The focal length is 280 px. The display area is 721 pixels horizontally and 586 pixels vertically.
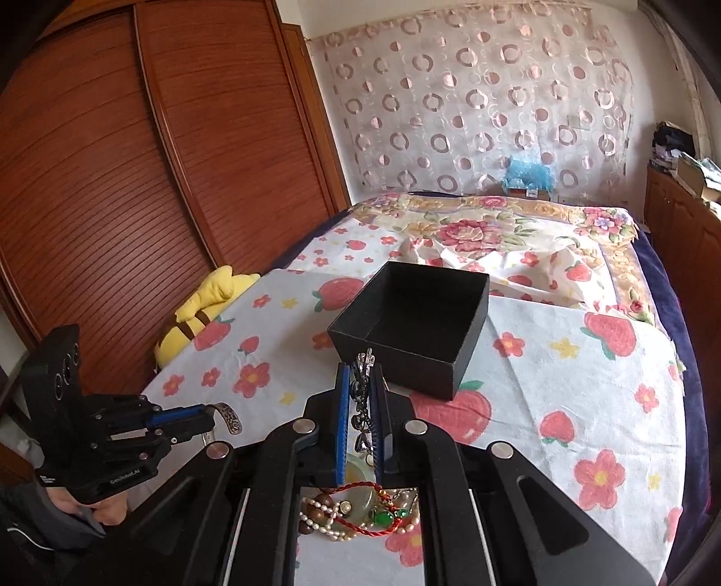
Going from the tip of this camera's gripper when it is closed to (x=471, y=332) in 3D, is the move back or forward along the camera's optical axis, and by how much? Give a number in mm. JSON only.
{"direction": "forward", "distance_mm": 103}

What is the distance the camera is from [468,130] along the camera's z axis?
1.544 metres

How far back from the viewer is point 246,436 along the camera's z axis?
0.251m

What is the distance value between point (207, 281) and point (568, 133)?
83.51 inches

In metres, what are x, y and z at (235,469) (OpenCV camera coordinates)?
(-0.036, 0.048, 0.065)

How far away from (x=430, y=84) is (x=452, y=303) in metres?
1.922

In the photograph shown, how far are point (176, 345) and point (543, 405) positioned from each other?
716mm

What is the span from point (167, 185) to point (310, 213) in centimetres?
70.8

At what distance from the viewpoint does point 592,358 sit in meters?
0.207

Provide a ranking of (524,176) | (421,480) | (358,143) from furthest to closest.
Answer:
1. (358,143)
2. (524,176)
3. (421,480)

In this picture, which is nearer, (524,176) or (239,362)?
(239,362)

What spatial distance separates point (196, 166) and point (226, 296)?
0.511m

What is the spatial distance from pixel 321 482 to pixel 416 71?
85.44 inches

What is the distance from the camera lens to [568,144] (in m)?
1.210

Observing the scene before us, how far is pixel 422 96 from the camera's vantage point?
1.516m

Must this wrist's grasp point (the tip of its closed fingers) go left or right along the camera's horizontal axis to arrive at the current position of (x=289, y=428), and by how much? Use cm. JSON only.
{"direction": "left", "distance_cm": 2.2}

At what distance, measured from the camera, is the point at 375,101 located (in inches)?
66.60

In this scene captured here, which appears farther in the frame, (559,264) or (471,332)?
(559,264)

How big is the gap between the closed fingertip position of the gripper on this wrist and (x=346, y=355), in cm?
15.2

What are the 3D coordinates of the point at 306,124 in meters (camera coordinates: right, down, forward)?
(-0.253, -0.864, 1.120)

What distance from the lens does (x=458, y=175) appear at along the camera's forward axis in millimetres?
1797

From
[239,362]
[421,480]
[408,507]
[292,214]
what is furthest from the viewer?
[292,214]

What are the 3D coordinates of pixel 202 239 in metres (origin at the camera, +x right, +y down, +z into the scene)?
(-0.541, -0.224, 0.836)

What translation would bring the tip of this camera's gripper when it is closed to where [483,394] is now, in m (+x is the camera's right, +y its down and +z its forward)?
(0.113, 0.047, 0.098)

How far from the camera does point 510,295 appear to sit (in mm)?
674

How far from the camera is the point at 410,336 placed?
1.002ft

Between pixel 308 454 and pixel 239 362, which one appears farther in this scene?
pixel 239 362
